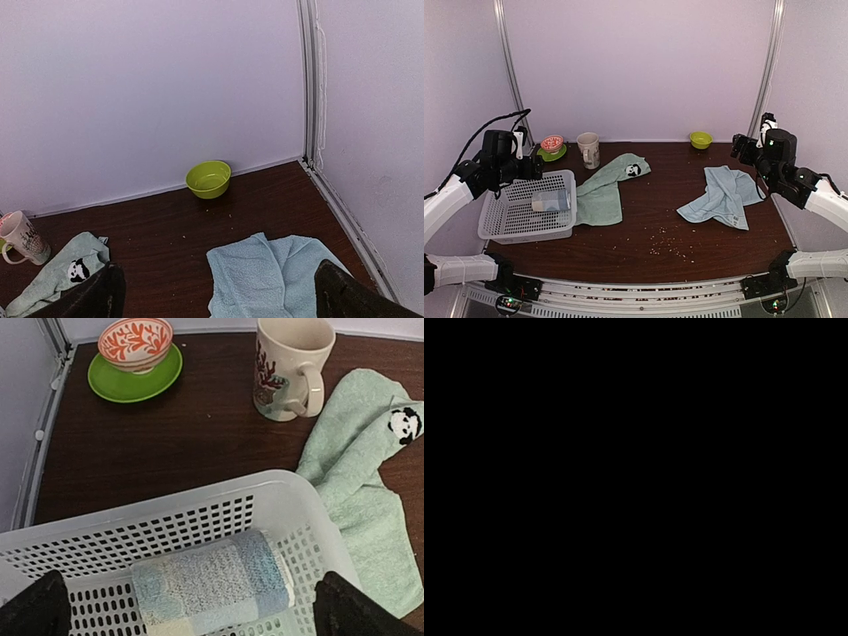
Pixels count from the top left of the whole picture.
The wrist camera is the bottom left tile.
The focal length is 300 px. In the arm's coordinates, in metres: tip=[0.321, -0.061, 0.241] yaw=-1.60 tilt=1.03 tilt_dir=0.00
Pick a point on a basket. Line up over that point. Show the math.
Basket: pixel (164, 498)
Spot straight below the gripper: (199, 608)
Offset right in the picture ≈ -0.028 m
Offset up in the picture ≈ 0.085 m
Picture right, in the arm's axes = (cos(yaw), sin(yaw)) = (cos(-1.60), sin(-1.60)) = (-0.029, -1.000)
Picture up, in the arm's axes = (-sin(yaw), cos(yaw)) = (1.000, -0.029)
Move = offset right · picture right + offset up · picture up = -0.028 · (-0.029, -1.000) + 0.085 · (1.000, -0.029) = (0.086, 0.026) m
Goal = tip + move = (0.321, -0.061) + (0.086, 0.026) = (0.407, -0.035) m
Distance to move = √(0.086² + 0.026²) = 0.090 m
Lined up to begin with (within 0.02 m)? 0.090 ≥ 0.02, so no
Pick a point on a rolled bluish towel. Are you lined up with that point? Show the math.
Rolled bluish towel: pixel (207, 584)
Spot straight below the gripper: (199, 608)
Offset right in the picture ≈ 0.006 m
Offset up in the picture ≈ 0.022 m
Picture right, in the arm's axes = (cos(yaw), sin(yaw)) = (cos(-1.60), sin(-1.60)) = (-0.029, -1.000)
Picture up, in the arm's axes = (-sin(yaw), cos(yaw)) = (1.000, -0.029)
Move = offset right · picture right + offset up · picture up = 0.006 · (-0.029, -1.000) + 0.022 · (1.000, -0.029) = (0.022, -0.007) m
Goal = tip + move = (0.321, -0.061) + (0.022, -0.007) = (0.343, -0.068) m
Distance to move = √(0.022² + (-0.007)²) = 0.023 m
Lined up (within 0.02 m)? 0.023 ≥ 0.02, so no
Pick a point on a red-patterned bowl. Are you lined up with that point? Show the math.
Red-patterned bowl: pixel (135, 343)
Spot straight below the gripper: (199, 608)
Offset right in the picture ≈ -0.102 m
Offset up in the picture ≈ 0.387 m
Picture right, in the arm's axes = (cos(yaw), sin(yaw)) = (cos(-1.60), sin(-1.60)) = (-0.029, -1.000)
Picture up, in the arm's axes = (-sin(yaw), cos(yaw)) = (1.000, -0.029)
Move = offset right · picture right + offset up · picture up = -0.102 · (-0.029, -1.000) + 0.387 · (1.000, -0.029) = (0.390, 0.091) m
Goal = tip + move = (0.321, -0.061) + (0.390, 0.091) = (0.711, 0.030) m
Distance to move = √(0.390² + 0.091²) = 0.400 m
Lined up (within 0.02 m)? 0.400 ≥ 0.02, so no
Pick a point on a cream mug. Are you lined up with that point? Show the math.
Cream mug: pixel (288, 362)
Spot straight below the gripper: (199, 608)
Offset right in the picture ≈ 0.098 m
Offset up in the picture ≈ 0.230 m
Picture right, in the arm's axes = (cos(yaw), sin(yaw)) = (cos(-1.60), sin(-1.60)) = (-0.029, -1.000)
Picture up, in the arm's axes = (-sin(yaw), cos(yaw)) = (1.000, -0.029)
Move = offset right · picture right + offset up · picture up = 0.098 · (-0.029, -1.000) + 0.230 · (1.000, -0.029) = (0.227, -0.105) m
Goal = tip + move = (0.321, -0.061) + (0.227, -0.105) = (0.548, -0.166) m
Distance to move = √(0.227² + (-0.105)²) = 0.250 m
Lined up (within 0.02 m)? 0.250 ≥ 0.02, so no
